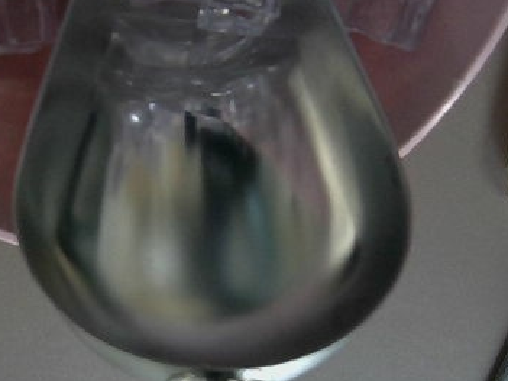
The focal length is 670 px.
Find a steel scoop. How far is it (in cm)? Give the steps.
Location: (213, 204)
Endpoints: (89, 338), (405, 200)
Size in the image = √((405 − 89)² + (338 − 200)²) = 345 px
Real size ≈ 7.5 cm
Depth = focal length × real size ÷ size in the image = 670 × 7.5 ÷ 345 = 14.6 cm
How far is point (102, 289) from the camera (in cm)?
13.9
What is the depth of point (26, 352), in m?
0.325
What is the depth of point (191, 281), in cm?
13.5
